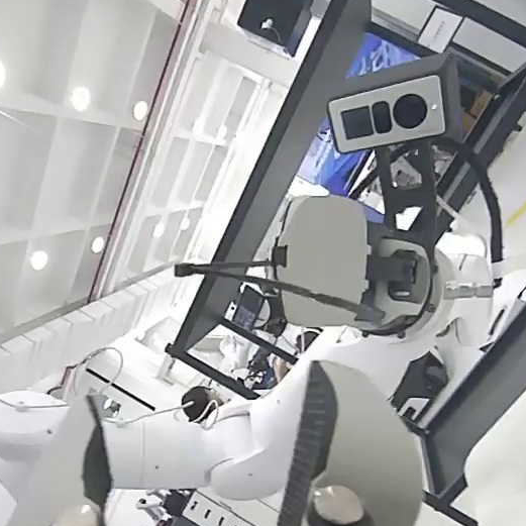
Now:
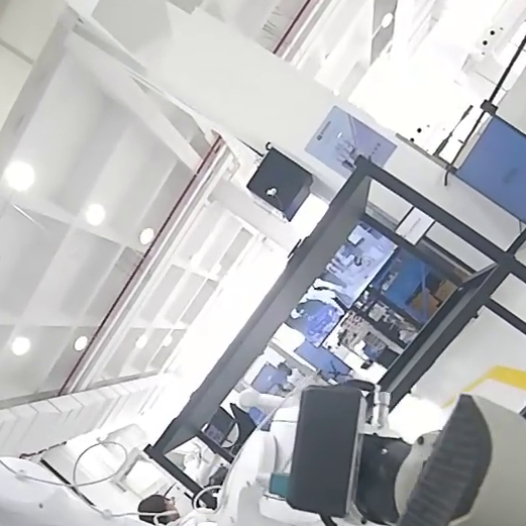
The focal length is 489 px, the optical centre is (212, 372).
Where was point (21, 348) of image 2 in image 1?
[40, 262]
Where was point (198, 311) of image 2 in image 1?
[211, 184]
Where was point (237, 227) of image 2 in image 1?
[238, 77]
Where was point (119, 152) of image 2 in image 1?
[90, 20]
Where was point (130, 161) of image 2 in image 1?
[104, 27]
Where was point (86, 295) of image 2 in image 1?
[94, 191]
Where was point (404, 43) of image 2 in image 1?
out of view
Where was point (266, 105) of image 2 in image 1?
out of view
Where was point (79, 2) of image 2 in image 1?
out of view
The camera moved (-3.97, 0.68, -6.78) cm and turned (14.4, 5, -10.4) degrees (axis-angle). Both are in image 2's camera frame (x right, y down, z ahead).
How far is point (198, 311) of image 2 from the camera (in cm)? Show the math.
Same point in image 1: (211, 184)
Lens distortion: small
Corrected for the turn = (211, 184) rotated by (-14.4, -5, 10.4) degrees = (191, 313)
Parallax in x = 191 - 198 = -7 px, too small to triangulate
Depth ≈ 568.9 cm
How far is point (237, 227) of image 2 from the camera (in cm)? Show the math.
Same point in image 1: (238, 77)
Lens distortion: too large to triangulate
Depth ≈ 541.1 cm
